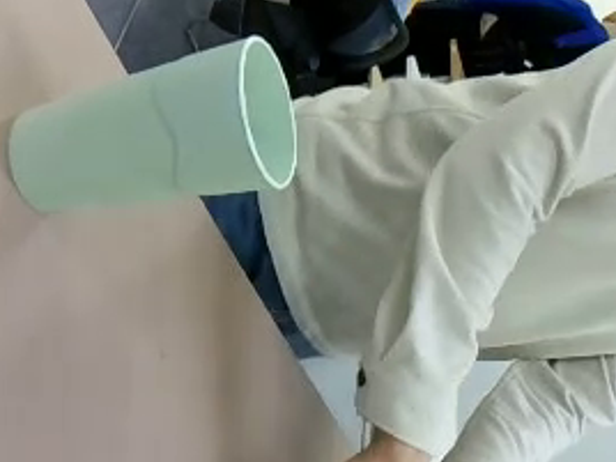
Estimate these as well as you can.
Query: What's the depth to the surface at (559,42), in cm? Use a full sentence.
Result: The camera is separated from the surface at (559,42) by 273.2 cm.
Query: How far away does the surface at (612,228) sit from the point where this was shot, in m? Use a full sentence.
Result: The distance between the lens and the surface at (612,228) is 0.821 m.
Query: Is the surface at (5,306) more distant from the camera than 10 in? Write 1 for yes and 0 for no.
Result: 1
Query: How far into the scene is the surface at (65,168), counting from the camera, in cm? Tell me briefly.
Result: The surface at (65,168) sits 47.8 cm from the camera.
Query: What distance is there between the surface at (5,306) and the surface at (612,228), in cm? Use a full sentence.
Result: A string stretched from the surface at (5,306) to the surface at (612,228) would measure 60.6 cm.
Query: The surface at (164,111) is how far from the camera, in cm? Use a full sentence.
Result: The z-distance from the camera to the surface at (164,111) is 44.3 cm.
